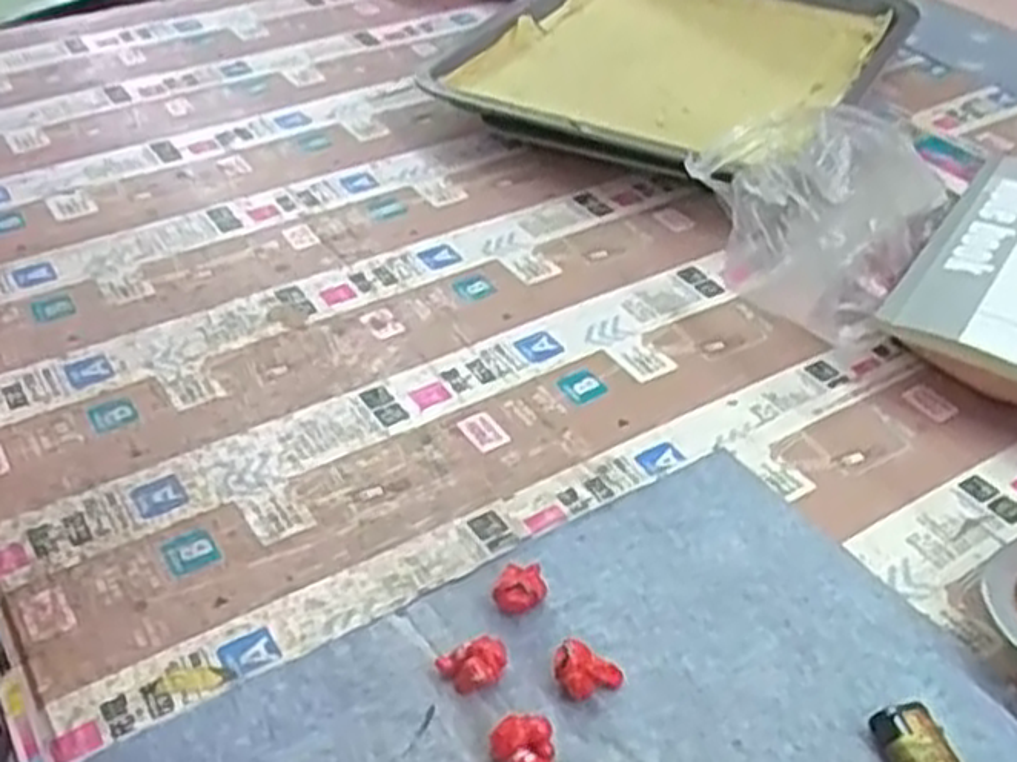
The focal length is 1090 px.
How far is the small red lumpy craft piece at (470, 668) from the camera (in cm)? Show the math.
Edge pixels: (441, 677), (505, 646)
Real span: about 2.5 cm
Span in pixels = sqrt((505 - 441)^2 + (677 - 646)^2) = 71 px
Depth = focal length * real span / span in pixels = 1090 * 2.5 / 71 = 38.4 cm
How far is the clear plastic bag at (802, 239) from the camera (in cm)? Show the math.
Edge pixels: (688, 156), (900, 277)
Real span: about 12.3 cm
Span in pixels = sqrt((900 - 688)^2 + (277 - 156)^2) = 244 px
Depth = focal length * real span / span in pixels = 1090 * 12.3 / 244 = 54.9 cm
